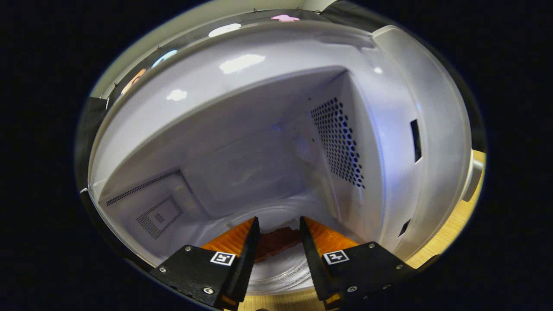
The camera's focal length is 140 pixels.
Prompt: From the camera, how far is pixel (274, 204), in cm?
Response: about 25.9 centimetres

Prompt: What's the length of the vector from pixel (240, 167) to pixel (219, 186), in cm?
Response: about 6.4 centimetres

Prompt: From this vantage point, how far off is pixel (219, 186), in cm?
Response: about 23.7 centimetres

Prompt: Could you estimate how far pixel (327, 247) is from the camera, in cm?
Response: about 7.3 centimetres

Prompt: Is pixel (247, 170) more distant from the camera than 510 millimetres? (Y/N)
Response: N

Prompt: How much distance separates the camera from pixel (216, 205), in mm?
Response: about 258 millimetres

